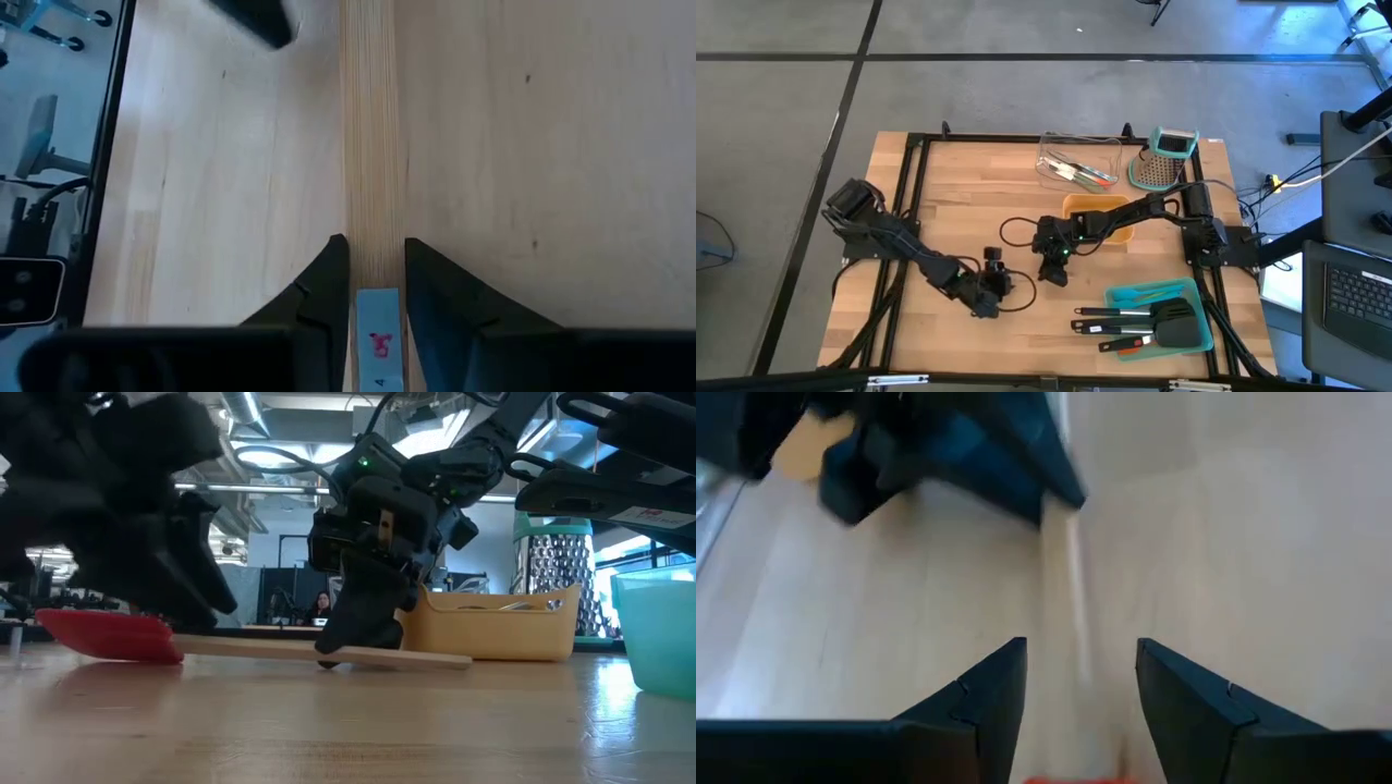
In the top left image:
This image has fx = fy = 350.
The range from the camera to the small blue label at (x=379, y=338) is 9 cm.
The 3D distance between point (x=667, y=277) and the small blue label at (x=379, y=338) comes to 6 cm.
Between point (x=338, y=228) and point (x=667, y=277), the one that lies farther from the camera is point (x=338, y=228).
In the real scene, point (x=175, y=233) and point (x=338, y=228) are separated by 11 cm, point to point.
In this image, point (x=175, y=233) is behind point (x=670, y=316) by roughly 11 cm.
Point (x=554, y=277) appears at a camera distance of 8 cm.
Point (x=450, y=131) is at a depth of 9 cm.
